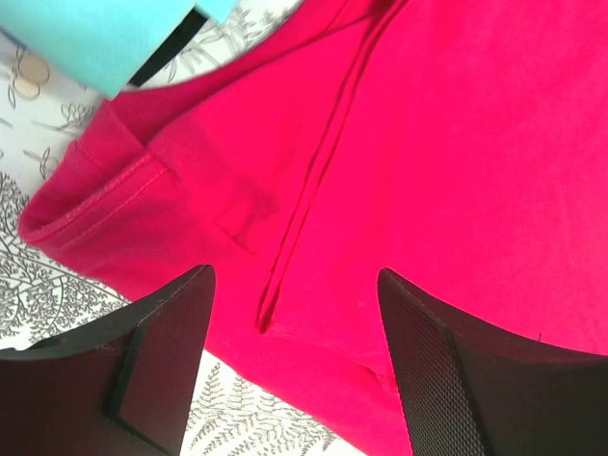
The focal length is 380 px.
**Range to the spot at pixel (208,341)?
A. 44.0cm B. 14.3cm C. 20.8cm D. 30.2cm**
C. 20.8cm

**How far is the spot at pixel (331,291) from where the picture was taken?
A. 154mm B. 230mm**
B. 230mm

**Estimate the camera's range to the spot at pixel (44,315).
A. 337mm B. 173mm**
B. 173mm

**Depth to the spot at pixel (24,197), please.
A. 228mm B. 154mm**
B. 154mm

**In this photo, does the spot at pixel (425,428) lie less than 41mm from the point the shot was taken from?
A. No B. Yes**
A. No

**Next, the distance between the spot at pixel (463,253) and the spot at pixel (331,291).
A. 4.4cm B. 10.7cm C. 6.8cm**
B. 10.7cm

